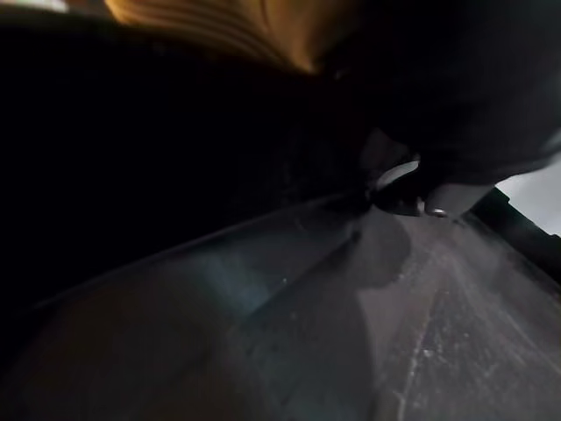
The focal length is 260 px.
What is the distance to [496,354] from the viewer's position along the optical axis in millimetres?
113

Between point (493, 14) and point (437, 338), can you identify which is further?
point (437, 338)

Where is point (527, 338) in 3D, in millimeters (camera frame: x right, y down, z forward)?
(120, 60, 131)

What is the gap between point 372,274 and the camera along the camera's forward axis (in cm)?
10.6

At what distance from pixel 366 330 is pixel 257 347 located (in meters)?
0.04

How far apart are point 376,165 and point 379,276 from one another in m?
0.04

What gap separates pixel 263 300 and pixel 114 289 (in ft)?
0.12

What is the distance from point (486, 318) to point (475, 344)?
0.075ft

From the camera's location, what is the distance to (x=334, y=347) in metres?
0.08

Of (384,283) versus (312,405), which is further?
(384,283)

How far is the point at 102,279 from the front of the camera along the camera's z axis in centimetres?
6.1

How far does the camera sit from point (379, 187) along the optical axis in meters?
0.11

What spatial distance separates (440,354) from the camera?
0.10m

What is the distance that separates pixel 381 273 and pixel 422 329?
2.5 cm

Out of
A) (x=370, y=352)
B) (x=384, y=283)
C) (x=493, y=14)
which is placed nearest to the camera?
(x=493, y=14)

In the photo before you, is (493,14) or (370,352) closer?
(493,14)

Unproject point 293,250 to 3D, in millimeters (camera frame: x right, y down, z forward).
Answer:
(2, 11, 93)

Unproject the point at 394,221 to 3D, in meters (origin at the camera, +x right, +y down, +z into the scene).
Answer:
(0.054, 0.001, 0.132)

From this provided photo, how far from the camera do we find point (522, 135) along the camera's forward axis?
0.06 meters

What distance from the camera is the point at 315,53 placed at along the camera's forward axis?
0.07 m

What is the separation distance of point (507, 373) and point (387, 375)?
0.228 feet

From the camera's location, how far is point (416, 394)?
0.08m

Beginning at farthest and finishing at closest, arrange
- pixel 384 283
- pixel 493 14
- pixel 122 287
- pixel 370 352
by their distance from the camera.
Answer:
pixel 384 283, pixel 370 352, pixel 122 287, pixel 493 14
